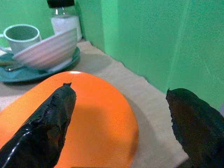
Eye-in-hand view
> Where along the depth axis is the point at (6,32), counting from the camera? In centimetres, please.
Approximately 35.8 cm.
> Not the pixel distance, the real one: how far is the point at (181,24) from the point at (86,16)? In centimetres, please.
Approximately 35.7 cm.
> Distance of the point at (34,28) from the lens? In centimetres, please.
Approximately 37.6 cm.
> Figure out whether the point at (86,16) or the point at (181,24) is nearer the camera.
The point at (181,24).
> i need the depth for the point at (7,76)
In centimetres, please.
Approximately 32.9 cm.
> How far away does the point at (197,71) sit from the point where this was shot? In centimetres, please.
Approximately 18.2 cm.
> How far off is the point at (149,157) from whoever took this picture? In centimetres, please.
Approximately 15.6 cm.
